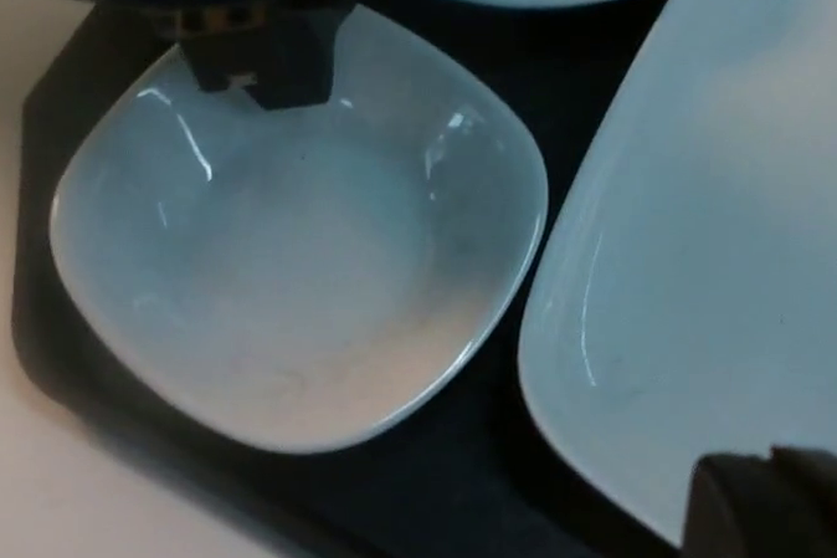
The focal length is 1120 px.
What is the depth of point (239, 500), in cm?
31.2
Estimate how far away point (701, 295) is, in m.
0.324
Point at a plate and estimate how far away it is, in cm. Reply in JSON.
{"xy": [296, 245], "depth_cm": 33.5}
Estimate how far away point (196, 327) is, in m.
0.326
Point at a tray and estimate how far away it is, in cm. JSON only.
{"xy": [438, 515], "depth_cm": 30.6}
